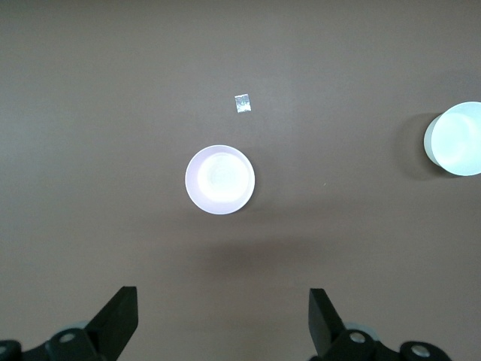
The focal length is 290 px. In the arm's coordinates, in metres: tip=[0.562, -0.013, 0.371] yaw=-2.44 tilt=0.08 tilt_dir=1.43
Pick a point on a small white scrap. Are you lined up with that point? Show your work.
Small white scrap: at (243, 101)
Where the gripper would land: (249, 188)
Error right in the image ≈ -0.010 m
Error up in the image ≈ 0.155 m
Image right, in the arm's axes = (cos(yaw), sin(yaw)) = (cos(-2.44), sin(-2.44)) = (-0.764, -0.645)
Image up, in the arm's axes = (-sin(yaw), cos(yaw)) = (0.645, -0.764)
Move = error right * image right + error up * image up = -0.010 * (-0.764, -0.645) + 0.155 * (0.645, -0.764) = (0.108, -0.112) m
New position = tip + move = (0.562, -0.013) + (0.108, -0.112) = (0.670, -0.125) m
Length of the move = sqrt(0.108^2 + (-0.112)^2) = 0.156 m
Lined up (within 0.02 m)? 0.156 >= 0.02, so no
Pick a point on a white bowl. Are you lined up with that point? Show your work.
White bowl: at (219, 173)
Where the gripper would land: (249, 188)
Error right in the image ≈ -0.056 m
Error up in the image ≈ 0.027 m
Image right, in the arm's axes = (cos(yaw), sin(yaw)) = (cos(-2.44), sin(-2.44)) = (-0.764, -0.645)
Image up, in the arm's axes = (-sin(yaw), cos(yaw)) = (0.645, -0.764)
Move = error right * image right + error up * image up = -0.056 * (-0.764, -0.645) + 0.027 * (0.645, -0.764) = (0.060, 0.015) m
New position = tip + move = (0.562, -0.013) + (0.060, 0.015) = (0.622, 0.002) m
Length of the move = sqrt(0.060^2 + 0.015^2) = 0.062 m
Lined up (within 0.02 m)? 0.062 >= 0.02, so no
